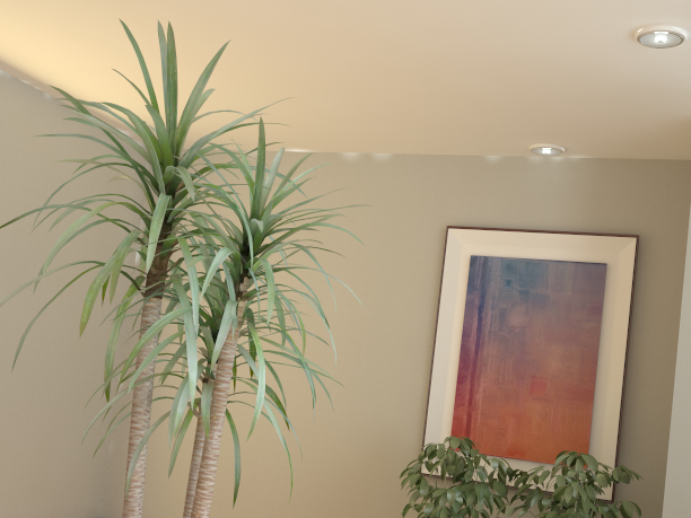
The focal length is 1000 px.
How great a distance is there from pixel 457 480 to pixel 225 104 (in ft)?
9.25

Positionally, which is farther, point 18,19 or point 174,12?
point 18,19

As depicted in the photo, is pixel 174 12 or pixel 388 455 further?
pixel 388 455

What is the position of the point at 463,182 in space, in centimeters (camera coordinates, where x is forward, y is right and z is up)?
(707, 83, 54)

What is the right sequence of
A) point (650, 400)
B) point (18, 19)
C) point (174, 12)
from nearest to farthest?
point (174, 12)
point (18, 19)
point (650, 400)

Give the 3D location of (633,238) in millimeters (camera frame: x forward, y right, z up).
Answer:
(6535, 1878, 128)

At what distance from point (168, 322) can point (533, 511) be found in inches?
194

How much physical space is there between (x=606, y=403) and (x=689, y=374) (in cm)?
106

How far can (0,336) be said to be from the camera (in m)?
6.47

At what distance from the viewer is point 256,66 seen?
18.7 feet

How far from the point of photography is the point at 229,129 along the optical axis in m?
2.39

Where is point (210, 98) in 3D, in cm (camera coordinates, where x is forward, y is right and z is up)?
(646, -87, 103)

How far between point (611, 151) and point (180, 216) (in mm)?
4687

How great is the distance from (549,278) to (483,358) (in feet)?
2.28

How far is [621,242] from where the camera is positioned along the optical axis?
6567 mm

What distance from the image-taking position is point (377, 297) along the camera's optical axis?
714cm

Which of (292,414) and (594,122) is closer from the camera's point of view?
(594,122)

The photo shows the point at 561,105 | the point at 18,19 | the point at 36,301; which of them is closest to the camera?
the point at 18,19

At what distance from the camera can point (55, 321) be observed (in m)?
7.00

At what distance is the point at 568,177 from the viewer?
6.82 m

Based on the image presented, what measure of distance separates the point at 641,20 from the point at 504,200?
8.37 feet

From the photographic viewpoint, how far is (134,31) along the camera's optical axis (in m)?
5.37

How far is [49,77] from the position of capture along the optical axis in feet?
21.0
